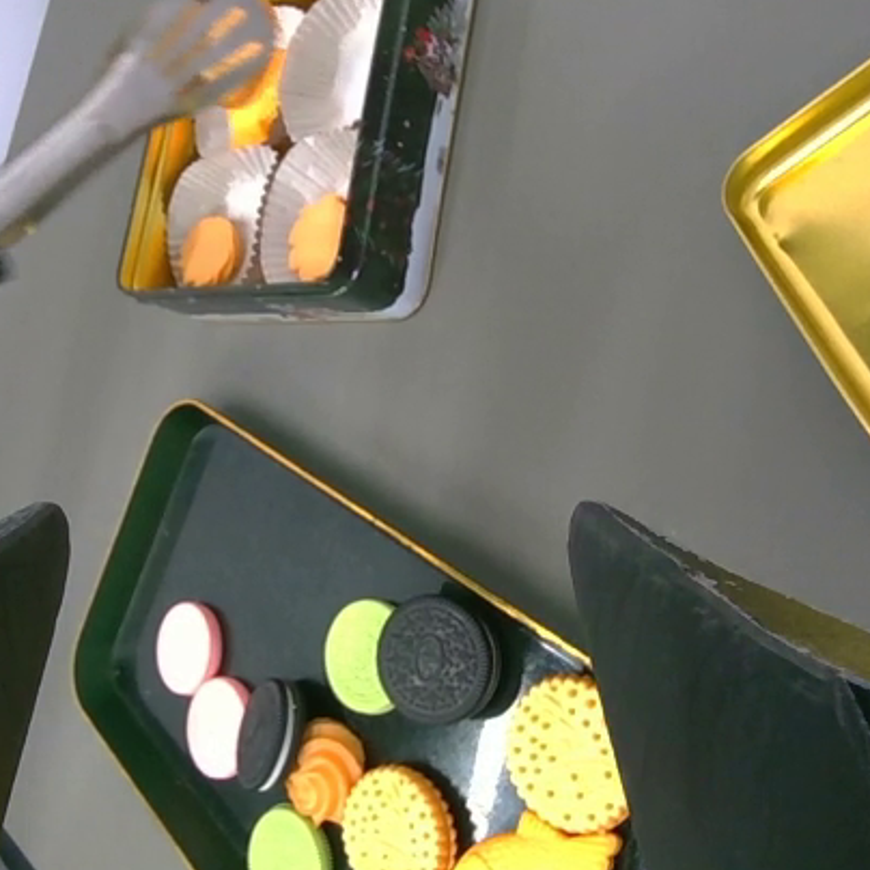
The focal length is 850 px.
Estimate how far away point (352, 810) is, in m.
0.325
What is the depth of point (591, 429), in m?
0.305
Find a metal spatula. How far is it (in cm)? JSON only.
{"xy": [201, 44], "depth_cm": 33.3}
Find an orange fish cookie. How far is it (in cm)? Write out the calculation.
Position in the image: (330, 759)
Edge pixels: (308, 816), (344, 726)
Size in pixels = √((344 − 308)² + (816 − 726)²) = 97 px
Physical size ≈ 3.8 cm
Distance from the camera = focal length × physical size / size in pixels = 850 × 3.8 / 97 = 33.3 cm
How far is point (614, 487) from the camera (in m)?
0.294
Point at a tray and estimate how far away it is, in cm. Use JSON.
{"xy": [231, 528], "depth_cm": 42.8}
